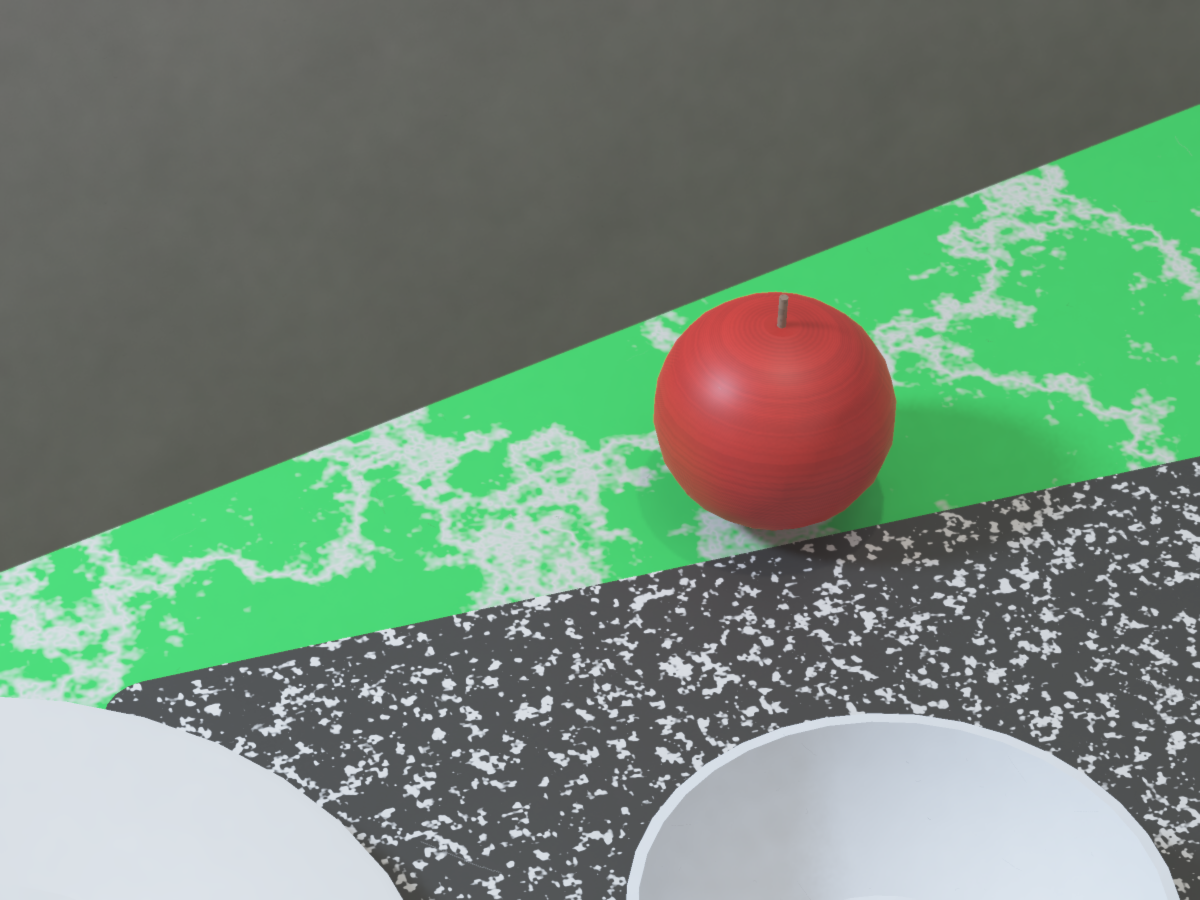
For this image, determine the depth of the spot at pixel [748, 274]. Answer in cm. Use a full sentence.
Along the camera's viewing axis, the spot at pixel [748, 274] is 175.7 centimeters out.

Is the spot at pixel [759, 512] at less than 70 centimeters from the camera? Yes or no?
No.

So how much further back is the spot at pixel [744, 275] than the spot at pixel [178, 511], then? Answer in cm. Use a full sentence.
The depth gap between the spot at pixel [178, 511] and the farther spot at pixel [744, 275] is 63.9 centimeters.

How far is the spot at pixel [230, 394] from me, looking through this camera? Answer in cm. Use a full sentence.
Relative to the camera, the spot at pixel [230, 394] sits at a depth of 161.6 centimeters.

